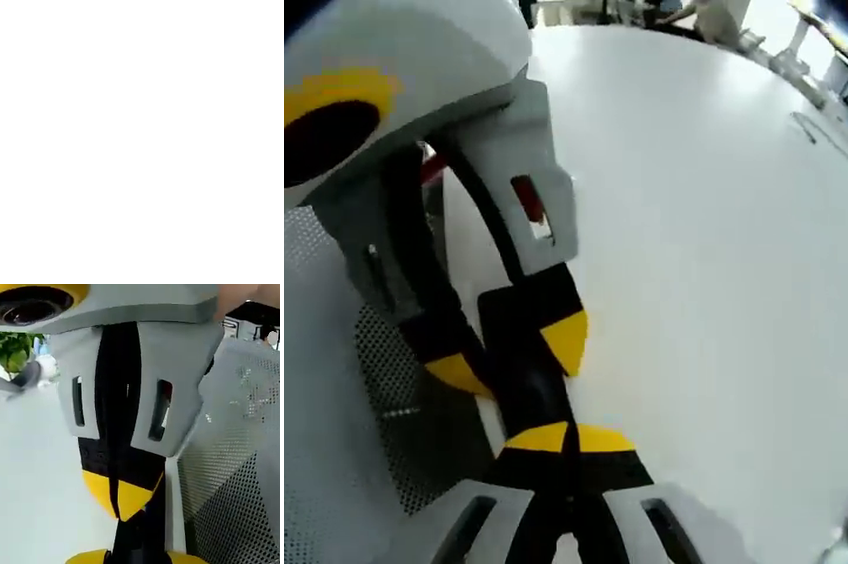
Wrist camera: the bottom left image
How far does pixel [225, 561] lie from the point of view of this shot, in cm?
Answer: 10.5
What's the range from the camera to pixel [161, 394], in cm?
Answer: 6.6
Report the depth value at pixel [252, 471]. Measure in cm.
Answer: 14.7
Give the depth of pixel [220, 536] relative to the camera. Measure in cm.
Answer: 12.9
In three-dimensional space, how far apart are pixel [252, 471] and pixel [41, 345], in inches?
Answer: 25.9
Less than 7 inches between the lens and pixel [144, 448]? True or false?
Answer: True.
